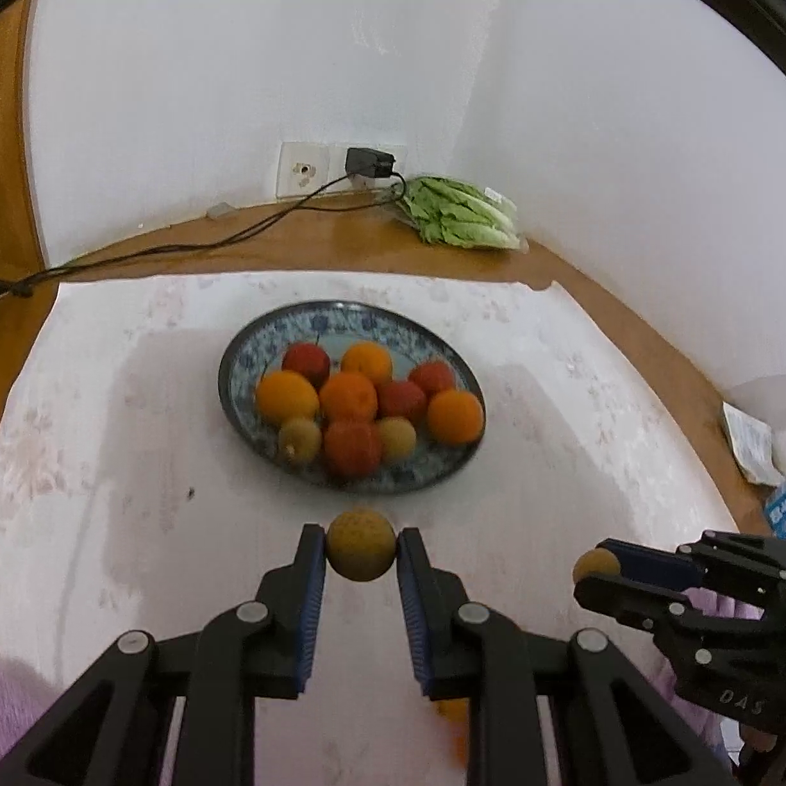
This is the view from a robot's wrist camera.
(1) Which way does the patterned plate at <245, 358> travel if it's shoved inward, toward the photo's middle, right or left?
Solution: right
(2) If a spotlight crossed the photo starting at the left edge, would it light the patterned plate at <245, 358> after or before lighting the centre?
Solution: before
